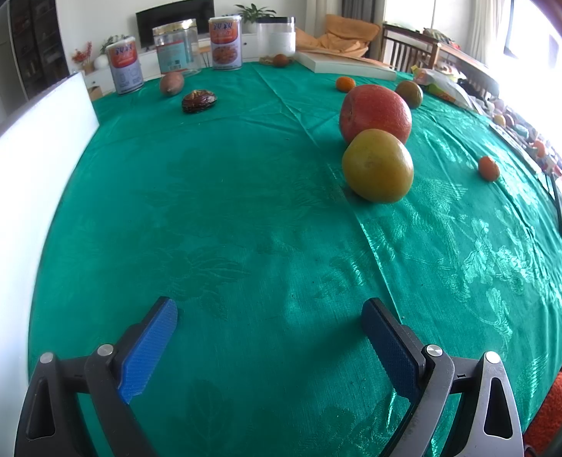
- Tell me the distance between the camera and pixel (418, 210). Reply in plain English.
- The image puts pixel (418, 210) at a depth of 16.4 cm.
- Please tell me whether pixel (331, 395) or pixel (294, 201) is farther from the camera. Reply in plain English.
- Comparing pixel (294, 201) and pixel (331, 395), the more distant object is pixel (294, 201).
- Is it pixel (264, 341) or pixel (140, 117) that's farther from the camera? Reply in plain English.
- Of the two, pixel (264, 341) and pixel (140, 117), the farther is pixel (140, 117).
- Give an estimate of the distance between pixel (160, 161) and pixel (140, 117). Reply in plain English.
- Measured in 3D, the distance from pixel (160, 161) to pixel (140, 117) is 14.2 cm.
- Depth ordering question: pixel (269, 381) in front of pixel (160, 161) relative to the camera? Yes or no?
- Yes.
